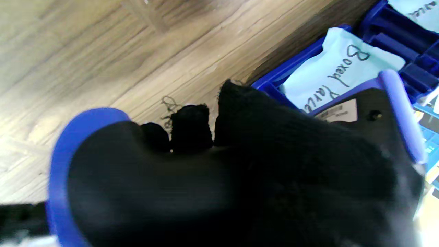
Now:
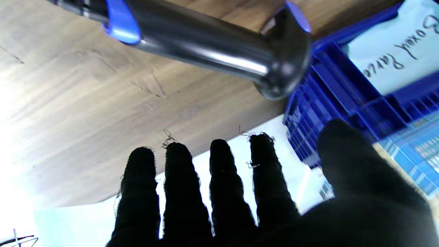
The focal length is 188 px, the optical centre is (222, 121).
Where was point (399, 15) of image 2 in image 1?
[324, 48]
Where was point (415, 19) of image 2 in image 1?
[340, 50]
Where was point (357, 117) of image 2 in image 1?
hidden
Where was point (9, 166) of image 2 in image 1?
out of view
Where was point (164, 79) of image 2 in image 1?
hidden
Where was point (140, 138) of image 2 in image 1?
hidden
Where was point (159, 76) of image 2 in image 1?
hidden
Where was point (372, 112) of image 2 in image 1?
hidden
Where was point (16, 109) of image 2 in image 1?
out of view
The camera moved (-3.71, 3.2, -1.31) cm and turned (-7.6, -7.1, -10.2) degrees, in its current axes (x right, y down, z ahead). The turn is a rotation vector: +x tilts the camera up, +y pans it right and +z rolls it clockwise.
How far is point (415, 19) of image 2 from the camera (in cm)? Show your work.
Same point in image 1: (340, 50)
Lens distortion: too large to triangulate
Estimated depth ≈ 21.8 cm
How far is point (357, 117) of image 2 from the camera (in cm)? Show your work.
Same point in image 1: hidden, so can't triangulate
Estimated depth ≈ 20.1 cm
